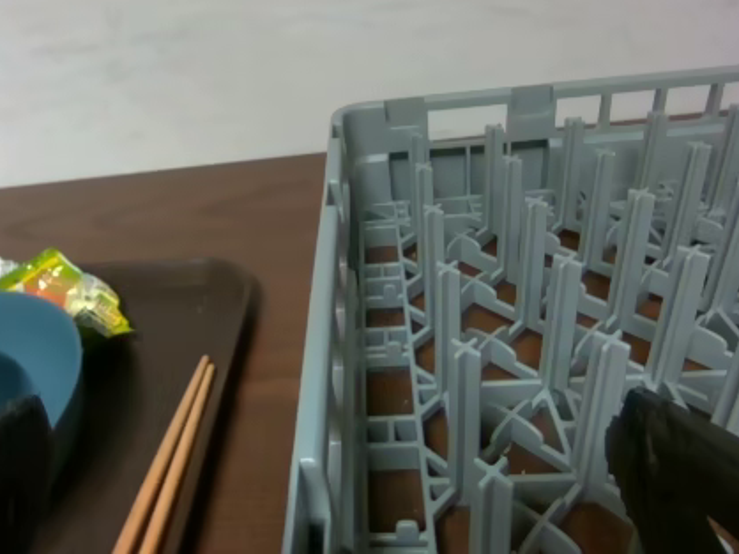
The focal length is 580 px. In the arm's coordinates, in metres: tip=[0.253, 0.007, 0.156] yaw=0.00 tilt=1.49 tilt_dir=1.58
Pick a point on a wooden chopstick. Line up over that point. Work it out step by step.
Wooden chopstick: pixel (156, 473)
Going straight down, the gripper lands: below the image
Error right in the image ~ -0.104 m
Error up in the image ~ 0.118 m
Image right, in the arm's axes = (cos(yaw), sin(yaw)) = (cos(0.00), sin(0.00)) = (1.000, 0.000)
Image up, in the arm's axes = (-sin(yaw), cos(yaw)) = (0.000, 1.000)
Move = error right * image right + error up * image up = -0.104 * (1.000, 0.000) + 0.118 * (0.000, 1.000) = (-0.104, 0.118) m
Goal = tip + move = (0.253, 0.007) + (-0.104, 0.118) = (0.149, 0.125) m
Distance to move = sqrt((-0.104)**2 + 0.118**2) = 0.157 m
Lined up to begin with (within 0.02 m)? 0.157 >= 0.02, so no
